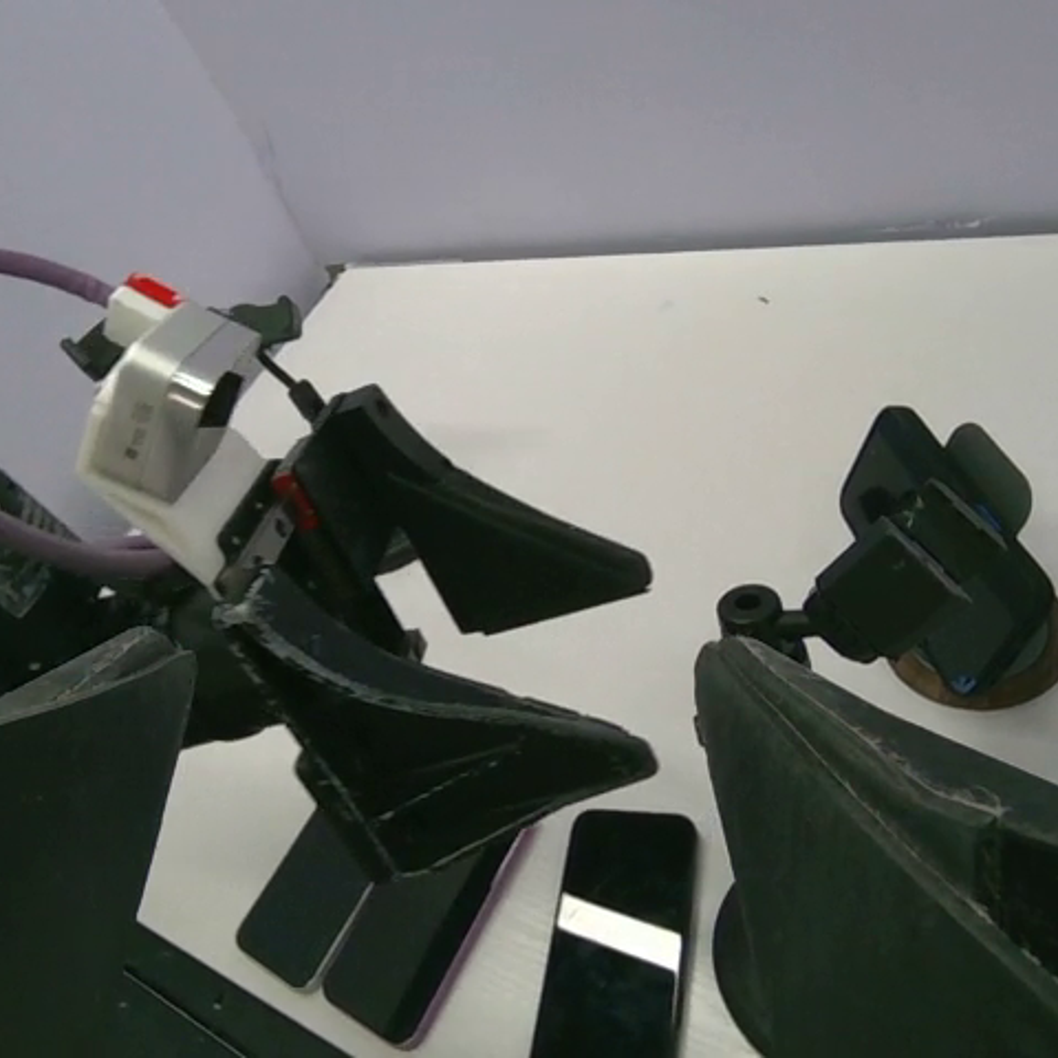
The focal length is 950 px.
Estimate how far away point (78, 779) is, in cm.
10.4
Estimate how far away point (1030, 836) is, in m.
0.068
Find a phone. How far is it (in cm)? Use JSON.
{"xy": [629, 887], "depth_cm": 50.1}
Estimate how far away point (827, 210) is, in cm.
79.0
